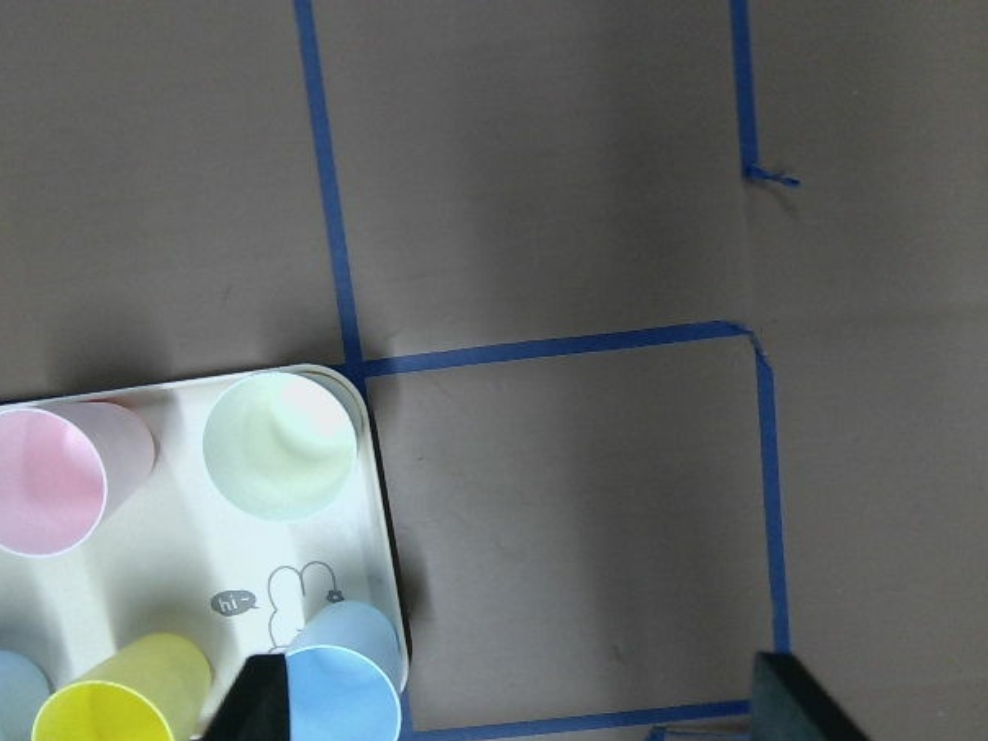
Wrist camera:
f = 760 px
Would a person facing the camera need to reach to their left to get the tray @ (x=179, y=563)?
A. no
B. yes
A

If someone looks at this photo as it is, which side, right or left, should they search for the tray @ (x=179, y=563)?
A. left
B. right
A

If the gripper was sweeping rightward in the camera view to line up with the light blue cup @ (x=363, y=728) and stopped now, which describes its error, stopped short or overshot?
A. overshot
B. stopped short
A

